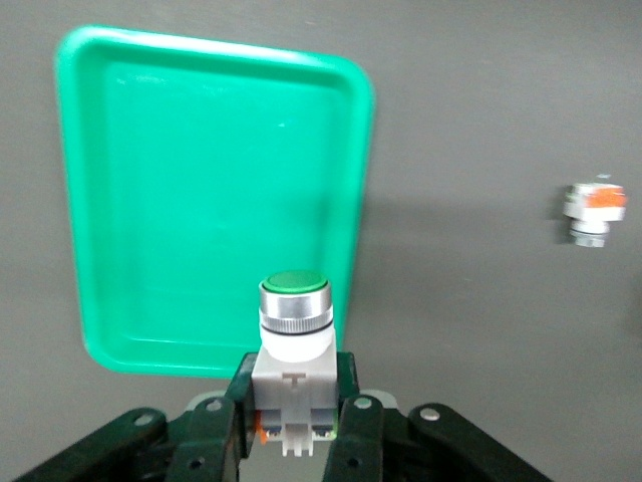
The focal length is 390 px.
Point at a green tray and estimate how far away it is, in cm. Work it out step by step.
Location: (217, 155)
Endpoints: (178, 374), (220, 42)
Apparent size = sqrt((220 - 178)^2 + (374 - 42)^2) = 335 px
Real size ≈ 33.0 cm
Depth = focal length * real size / apparent size = 390 * 33.0 / 335 = 38.4 cm
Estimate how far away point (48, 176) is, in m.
0.367
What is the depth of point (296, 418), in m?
0.141
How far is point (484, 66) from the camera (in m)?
0.362
